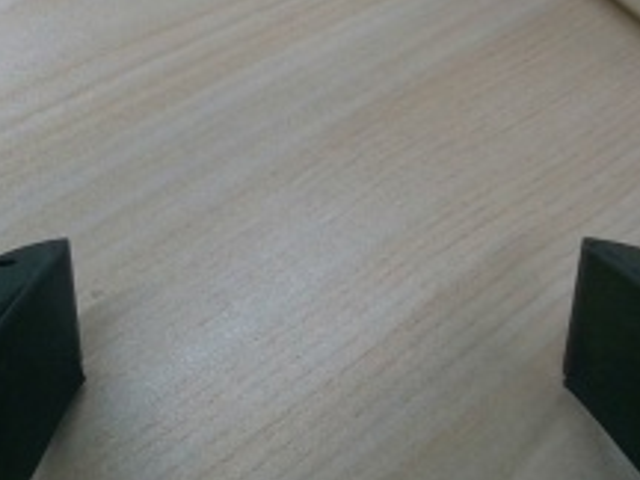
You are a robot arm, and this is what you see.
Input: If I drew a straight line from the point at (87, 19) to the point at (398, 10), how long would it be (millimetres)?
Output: About 69 millimetres.
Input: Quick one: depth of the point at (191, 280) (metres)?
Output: About 0.111 metres.
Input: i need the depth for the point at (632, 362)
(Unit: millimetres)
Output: About 82 millimetres.
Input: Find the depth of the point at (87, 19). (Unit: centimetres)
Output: About 13.4 centimetres.
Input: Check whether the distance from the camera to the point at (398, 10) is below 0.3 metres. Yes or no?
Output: Yes.
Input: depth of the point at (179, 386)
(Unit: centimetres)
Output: About 10.2 centimetres.
